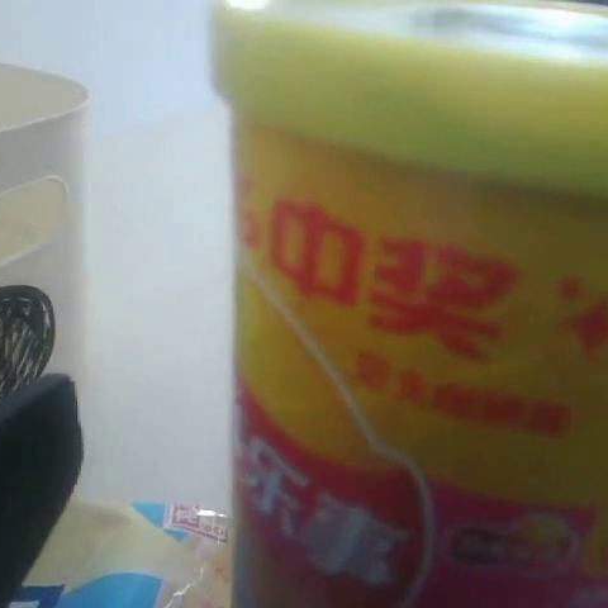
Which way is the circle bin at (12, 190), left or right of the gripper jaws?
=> left
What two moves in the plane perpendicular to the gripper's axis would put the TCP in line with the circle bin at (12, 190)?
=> 12.3 centimetres left, then 2.0 centimetres up
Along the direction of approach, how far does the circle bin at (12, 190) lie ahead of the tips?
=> about 12.5 centimetres
